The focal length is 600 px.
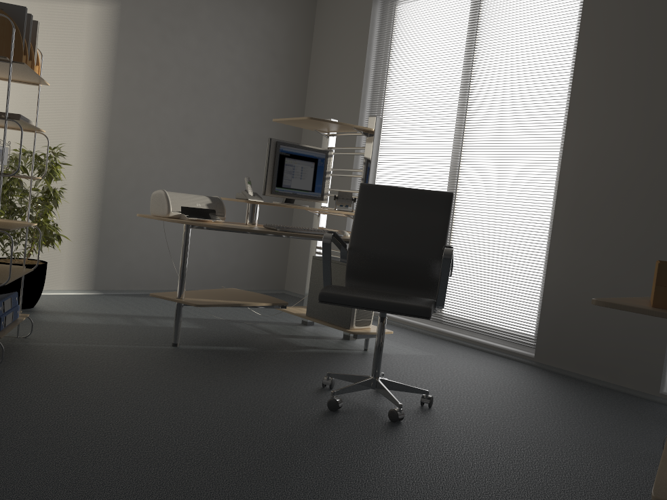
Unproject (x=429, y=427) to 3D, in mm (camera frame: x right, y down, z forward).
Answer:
(414, 769, 2608)

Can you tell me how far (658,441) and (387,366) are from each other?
4.75ft

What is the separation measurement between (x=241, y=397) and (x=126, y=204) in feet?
9.11

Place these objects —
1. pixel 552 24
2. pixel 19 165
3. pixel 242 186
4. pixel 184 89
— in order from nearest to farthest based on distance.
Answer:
pixel 19 165, pixel 552 24, pixel 184 89, pixel 242 186

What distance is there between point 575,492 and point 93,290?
3.94 meters

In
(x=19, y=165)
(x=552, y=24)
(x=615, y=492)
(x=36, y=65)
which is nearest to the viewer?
(x=615, y=492)

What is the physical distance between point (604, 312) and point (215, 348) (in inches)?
94.7

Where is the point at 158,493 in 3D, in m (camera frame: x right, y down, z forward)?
(-0.51, 0.71, 1.76)

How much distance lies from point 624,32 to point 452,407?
2584 mm

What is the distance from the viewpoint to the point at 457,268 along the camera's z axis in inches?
190

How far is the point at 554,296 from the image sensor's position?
402 cm

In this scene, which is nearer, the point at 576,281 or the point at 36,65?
the point at 36,65

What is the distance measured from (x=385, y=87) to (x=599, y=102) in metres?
2.12

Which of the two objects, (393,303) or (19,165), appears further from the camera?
(19,165)

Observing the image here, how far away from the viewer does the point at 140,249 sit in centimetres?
508

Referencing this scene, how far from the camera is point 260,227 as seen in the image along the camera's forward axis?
3676 mm

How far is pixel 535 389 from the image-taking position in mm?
3464

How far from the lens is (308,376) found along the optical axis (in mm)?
3190

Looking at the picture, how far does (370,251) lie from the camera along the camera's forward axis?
3.02 metres

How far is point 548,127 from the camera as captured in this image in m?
4.30

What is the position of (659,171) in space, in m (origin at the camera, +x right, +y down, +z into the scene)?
(1.93, -0.47, 3.57)

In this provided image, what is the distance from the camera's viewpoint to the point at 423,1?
505 centimetres

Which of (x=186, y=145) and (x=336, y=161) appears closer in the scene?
(x=186, y=145)
